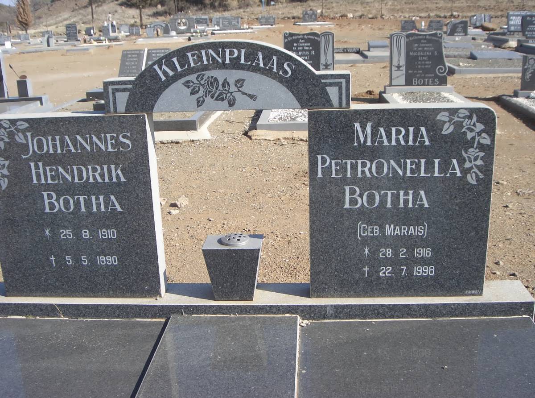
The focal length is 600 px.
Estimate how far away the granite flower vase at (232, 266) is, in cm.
223.7
